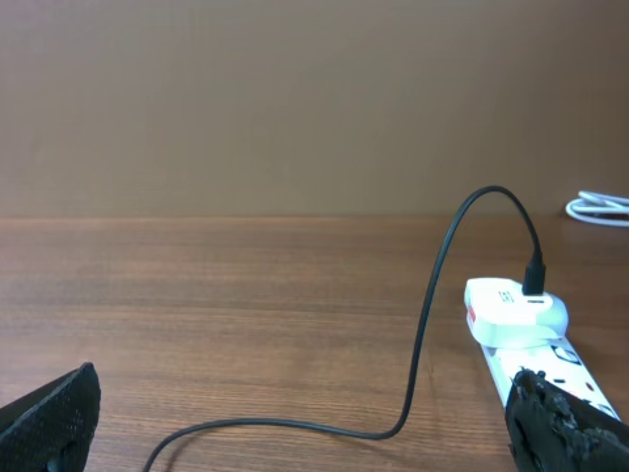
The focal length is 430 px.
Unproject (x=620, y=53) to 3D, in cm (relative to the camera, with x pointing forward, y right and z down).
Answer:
(51.7, 36.9, -22.1)

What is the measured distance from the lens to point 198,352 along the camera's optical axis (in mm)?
374

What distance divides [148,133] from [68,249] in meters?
0.19

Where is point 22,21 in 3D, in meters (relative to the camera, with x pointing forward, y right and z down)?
(0.538, -0.380, -0.279)

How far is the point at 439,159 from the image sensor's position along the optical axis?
0.59 meters

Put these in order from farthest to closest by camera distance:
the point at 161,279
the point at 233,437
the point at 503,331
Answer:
the point at 161,279 > the point at 503,331 > the point at 233,437

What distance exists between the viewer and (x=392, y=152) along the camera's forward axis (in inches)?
23.24

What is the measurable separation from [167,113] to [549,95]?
19.90 inches

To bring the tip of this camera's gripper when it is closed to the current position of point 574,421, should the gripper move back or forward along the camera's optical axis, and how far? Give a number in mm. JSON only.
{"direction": "back", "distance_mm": 22}

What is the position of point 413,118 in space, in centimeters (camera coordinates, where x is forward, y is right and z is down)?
(56.7, 13.1, -15.6)

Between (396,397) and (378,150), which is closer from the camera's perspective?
(396,397)

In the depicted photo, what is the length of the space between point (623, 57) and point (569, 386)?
437mm

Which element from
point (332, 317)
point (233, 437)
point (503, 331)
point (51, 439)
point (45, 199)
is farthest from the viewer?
point (45, 199)

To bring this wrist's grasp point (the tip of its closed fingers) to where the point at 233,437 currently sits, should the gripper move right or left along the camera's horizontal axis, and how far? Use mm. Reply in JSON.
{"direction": "left", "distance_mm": 54}

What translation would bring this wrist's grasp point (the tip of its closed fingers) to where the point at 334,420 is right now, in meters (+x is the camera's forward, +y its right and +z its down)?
(0.211, 0.017, 0.098)

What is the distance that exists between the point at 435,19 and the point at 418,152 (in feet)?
0.54

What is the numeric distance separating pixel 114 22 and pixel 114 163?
191 mm

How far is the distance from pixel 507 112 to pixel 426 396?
1.322 ft

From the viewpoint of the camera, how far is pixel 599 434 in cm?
6.8

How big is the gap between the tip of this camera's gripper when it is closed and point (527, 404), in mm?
47

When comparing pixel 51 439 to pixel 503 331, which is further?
pixel 503 331

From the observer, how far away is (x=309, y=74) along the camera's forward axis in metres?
0.55

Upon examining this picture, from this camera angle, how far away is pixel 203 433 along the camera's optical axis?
29.8 cm

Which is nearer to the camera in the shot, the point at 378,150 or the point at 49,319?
the point at 49,319

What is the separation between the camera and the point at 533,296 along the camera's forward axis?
0.33 meters

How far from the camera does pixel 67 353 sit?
377 millimetres

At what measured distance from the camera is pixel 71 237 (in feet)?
1.94
